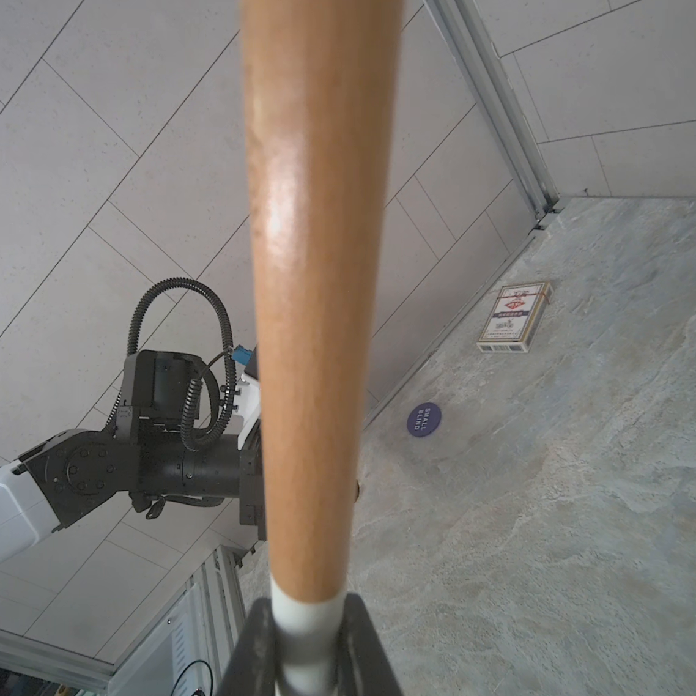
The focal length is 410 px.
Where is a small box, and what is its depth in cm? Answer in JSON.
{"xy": [520, 304], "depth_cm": 52.6}
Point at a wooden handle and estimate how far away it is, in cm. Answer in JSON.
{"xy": [320, 39], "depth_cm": 3.6}
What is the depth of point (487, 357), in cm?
53.5
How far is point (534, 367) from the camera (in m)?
0.478
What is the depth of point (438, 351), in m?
0.600
